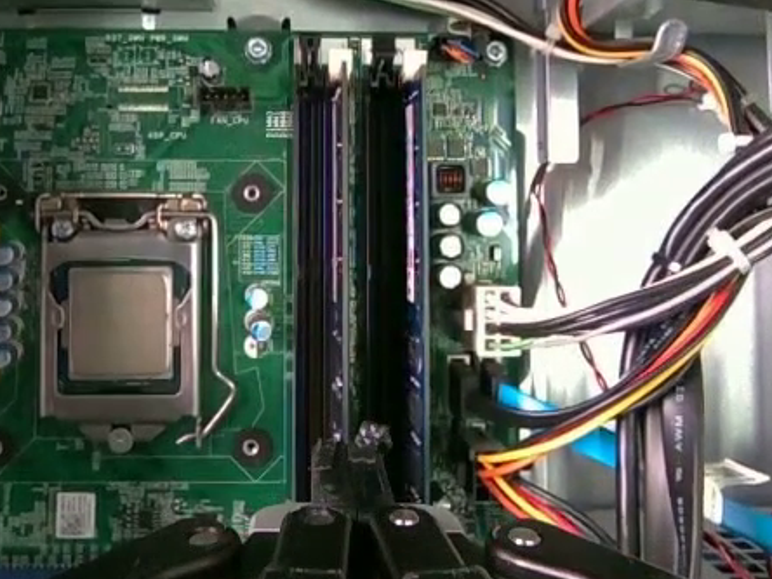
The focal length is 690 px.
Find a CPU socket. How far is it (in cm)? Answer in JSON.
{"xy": [124, 256], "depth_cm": 20.2}
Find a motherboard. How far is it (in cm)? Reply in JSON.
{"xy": [82, 279], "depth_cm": 20.0}
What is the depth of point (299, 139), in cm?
20.8
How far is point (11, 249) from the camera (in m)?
0.198
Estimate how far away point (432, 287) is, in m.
0.203
